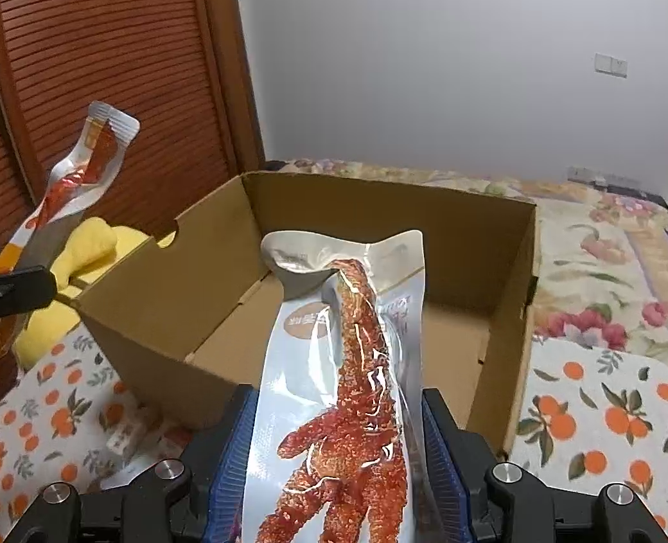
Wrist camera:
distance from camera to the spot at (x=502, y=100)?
around 1.7 m

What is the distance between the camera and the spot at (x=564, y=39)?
around 1.4 m

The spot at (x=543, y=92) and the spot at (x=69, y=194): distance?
around 2.0 m

